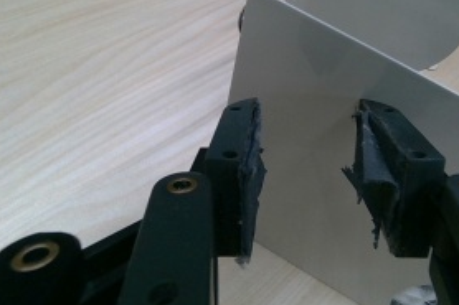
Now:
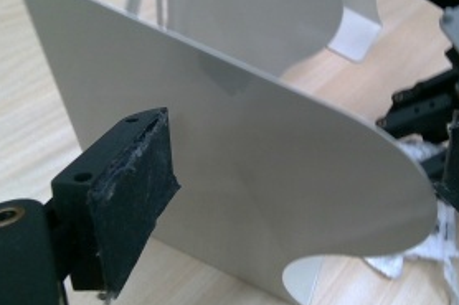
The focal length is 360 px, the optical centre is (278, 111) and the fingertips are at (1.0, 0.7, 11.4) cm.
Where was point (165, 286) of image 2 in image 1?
[268, 286]
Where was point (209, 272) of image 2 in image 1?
[305, 278]
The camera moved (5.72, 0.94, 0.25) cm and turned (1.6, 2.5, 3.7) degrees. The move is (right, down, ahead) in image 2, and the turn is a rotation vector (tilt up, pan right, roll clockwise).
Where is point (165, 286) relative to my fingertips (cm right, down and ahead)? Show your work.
Same point in image 1: (268, 286)
Lens distortion: small
With the camera's turn undone = (268, 286) rotated by (-1.6, -2.5, -3.7) degrees = (264, 300)
Parallax in x = 264 - 165 = 99 px
Pixels from centre = 264 - 278 = -14 px
Depth = (focal length * move right - pixels from centre * move ahead) / parallax = (360 * 5.72 - (-14) * 0.25) / 99 = (2059.2 - (-3.5)) / 99 = 2062.7 / 99 = 20.8 cm
Right of the camera = (x - centre x) * depth / focal length = (165 - 278) * 20.8 / 360 = -6.5 cm
Down from the camera = (y - centre y) * depth / focal length = (286 - 111) * 20.8 / 360 = 10.1 cm
From the fingertips = (right, down, depth) - fingertips = (-6.5, 10.1, 20.8) - (1.0, 0.7, 11.4) = (-7.5, 9.4, 9.4) cm
Between the fingers? no
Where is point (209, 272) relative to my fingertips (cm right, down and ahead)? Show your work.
Same point in image 1: (305, 278)
Lens distortion: small
With the camera's turn undone = (305, 278) rotated by (-1.6, -2.5, -3.7) degrees = (301, 288)
Parallax in x = 301 - 209 = 92 px
Pixels from centre = 301 - 278 = 23 px
Depth = (focal length * move right - pixels from centre * move ahead) / parallax = (360 * 5.72 - 23 * 0.25) / 92 = (2059.2 - 5.75) / 92 = 2053.45 / 92 = 22.3 cm
Right of the camera = (x - centre x) * depth / focal length = (209 - 278) * 22.3 / 360 = -4.3 cm
Down from the camera = (y - centre y) * depth / focal length = (272 - 111) * 22.3 / 360 = 10.0 cm
From the fingertips = (right, down, depth) - fingertips = (-4.3, 10.0, 22.3) - (1.0, 0.7, 11.4) = (-5.3, 9.3, 10.9) cm
Between the fingers? no
